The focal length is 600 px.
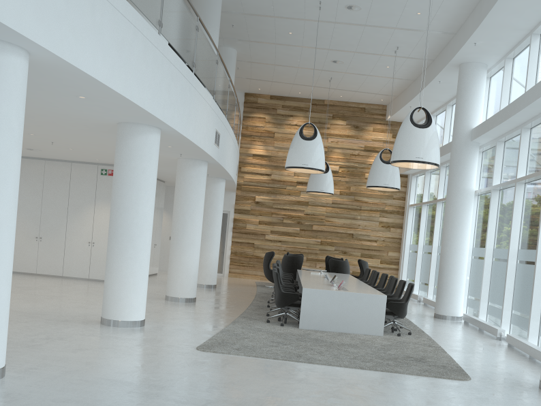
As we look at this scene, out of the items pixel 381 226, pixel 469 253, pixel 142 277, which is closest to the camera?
pixel 142 277

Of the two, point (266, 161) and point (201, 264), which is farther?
point (266, 161)

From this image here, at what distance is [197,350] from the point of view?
7.87 m

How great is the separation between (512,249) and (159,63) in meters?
7.68

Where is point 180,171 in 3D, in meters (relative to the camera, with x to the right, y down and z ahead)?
(-1.94, -0.67, 13.23)

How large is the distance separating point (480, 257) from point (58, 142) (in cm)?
981

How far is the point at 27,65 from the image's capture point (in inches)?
235

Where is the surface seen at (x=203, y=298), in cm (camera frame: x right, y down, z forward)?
(-159, 225, 1426)

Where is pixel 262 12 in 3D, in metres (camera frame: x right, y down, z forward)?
(-0.17, -4.35, 14.37)

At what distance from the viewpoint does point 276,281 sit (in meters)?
10.8

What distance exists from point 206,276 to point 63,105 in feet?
29.7

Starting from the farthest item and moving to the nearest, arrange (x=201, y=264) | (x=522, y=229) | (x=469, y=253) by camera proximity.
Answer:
(x=201, y=264), (x=469, y=253), (x=522, y=229)

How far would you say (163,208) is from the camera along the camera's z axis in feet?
73.2

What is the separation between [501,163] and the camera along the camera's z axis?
13.6 meters

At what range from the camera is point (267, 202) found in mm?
22047

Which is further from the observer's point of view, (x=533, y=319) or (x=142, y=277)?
(x=533, y=319)

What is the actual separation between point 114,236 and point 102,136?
2.60 metres

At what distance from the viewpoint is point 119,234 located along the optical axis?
9.26 m

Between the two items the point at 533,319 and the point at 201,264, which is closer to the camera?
the point at 533,319

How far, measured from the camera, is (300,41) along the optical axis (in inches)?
634

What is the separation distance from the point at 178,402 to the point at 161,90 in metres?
4.84

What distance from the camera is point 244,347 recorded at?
27.1 ft

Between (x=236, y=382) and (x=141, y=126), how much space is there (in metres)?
4.59
